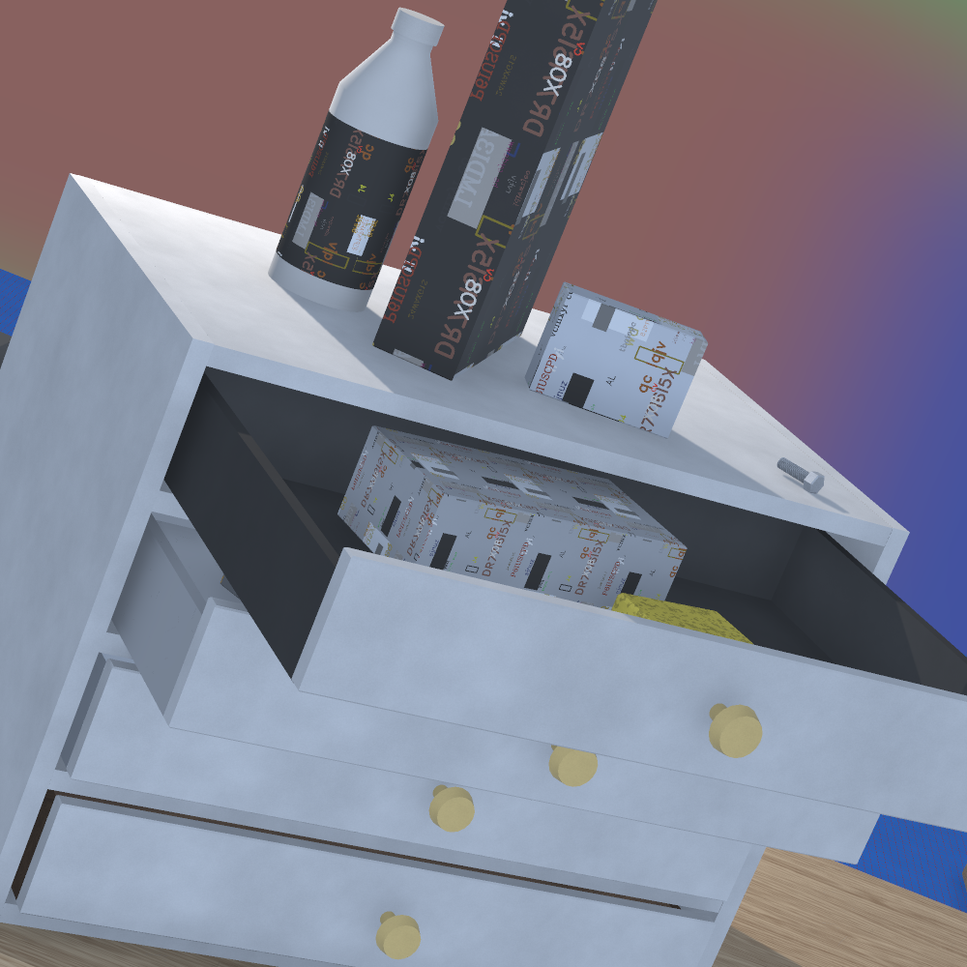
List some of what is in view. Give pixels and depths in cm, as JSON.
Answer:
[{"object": "bottle", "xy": [362, 171], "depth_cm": 166.8}, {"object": "box", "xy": [615, 360], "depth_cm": 168.8}]

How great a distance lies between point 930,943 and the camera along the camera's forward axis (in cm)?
214.0

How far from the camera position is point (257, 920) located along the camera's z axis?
1650 millimetres

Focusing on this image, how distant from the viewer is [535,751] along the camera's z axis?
5.063ft

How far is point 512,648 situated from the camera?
1.353 meters

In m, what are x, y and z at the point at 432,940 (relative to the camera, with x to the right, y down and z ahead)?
(-0.032, 0.284, 1.701)

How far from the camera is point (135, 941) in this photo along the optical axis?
1639 millimetres

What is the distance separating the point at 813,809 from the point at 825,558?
18.6 centimetres

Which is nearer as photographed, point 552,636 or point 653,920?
point 552,636

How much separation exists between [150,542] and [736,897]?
0.490 m

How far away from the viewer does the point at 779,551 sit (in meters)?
1.774

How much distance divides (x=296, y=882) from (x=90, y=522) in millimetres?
256

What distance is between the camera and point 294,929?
5.452ft

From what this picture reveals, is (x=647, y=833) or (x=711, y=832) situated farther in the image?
(x=647, y=833)

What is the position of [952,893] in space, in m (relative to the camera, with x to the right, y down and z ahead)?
(0.823, 0.720, 4.805)

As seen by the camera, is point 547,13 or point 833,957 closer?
point 547,13

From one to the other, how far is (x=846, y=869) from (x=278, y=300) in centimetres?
81.9

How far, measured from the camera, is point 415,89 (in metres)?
1.666
